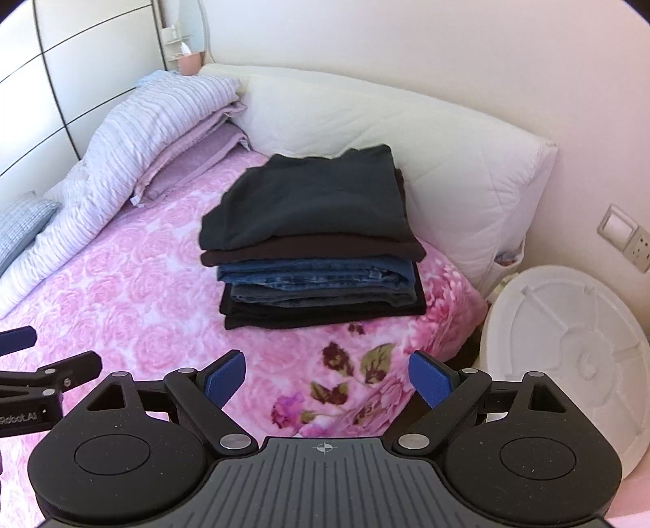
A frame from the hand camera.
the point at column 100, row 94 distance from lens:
1.472 m
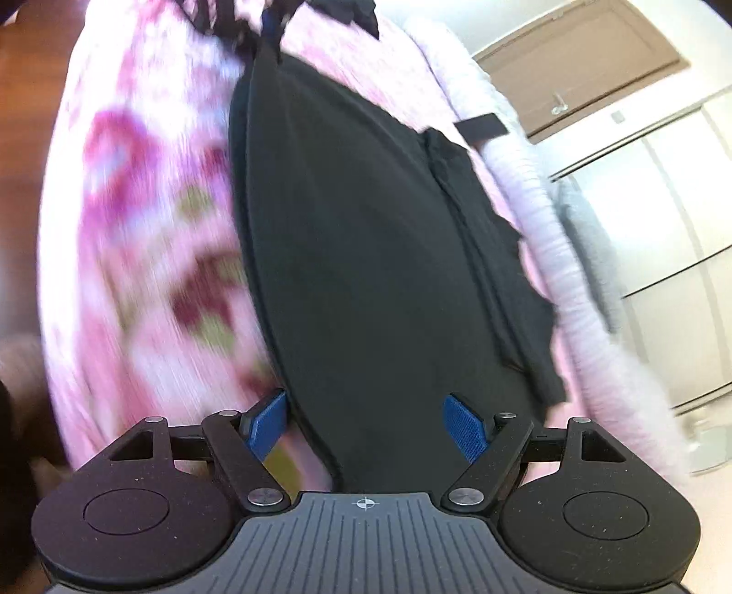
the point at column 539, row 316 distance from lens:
0.520 m
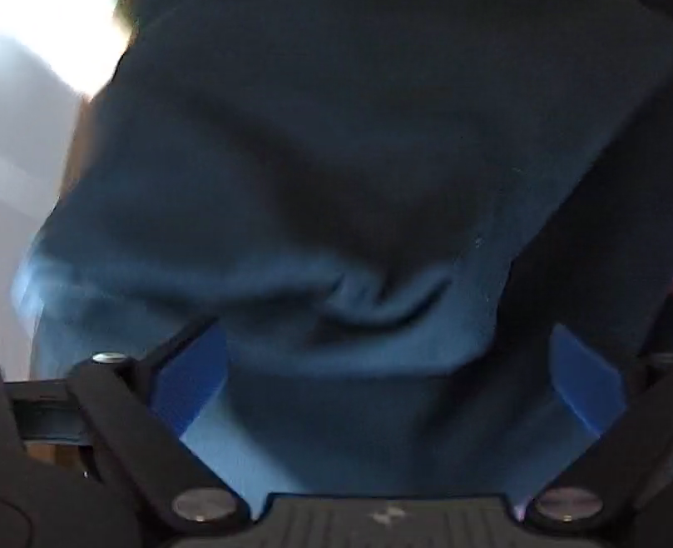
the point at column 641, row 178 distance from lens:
0.205 m
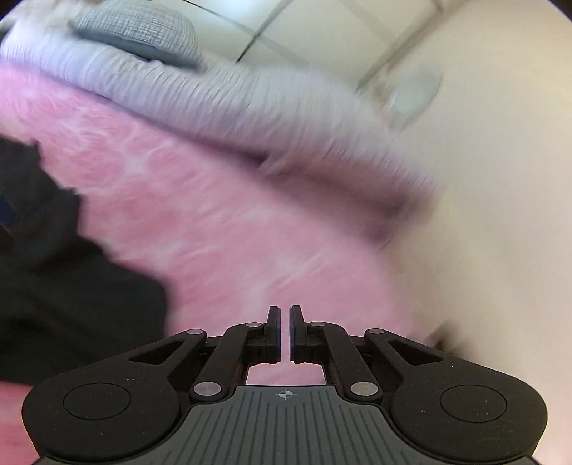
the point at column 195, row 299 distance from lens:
0.315 m
